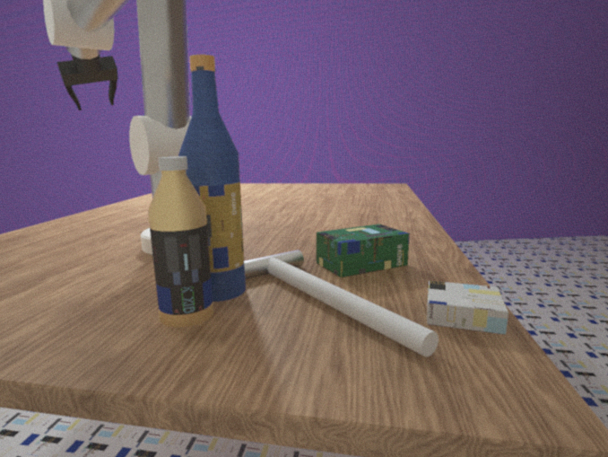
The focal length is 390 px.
range to the bottle @ (215, 180) - 18.3 inches
nearer item, the box @ (361, 250) vs point (53, 34) - the box @ (361, 250)
distance between the box @ (361, 250) and point (178, 257) - 11.1 inches
point (148, 291) vs point (409, 347) farther - point (148, 291)
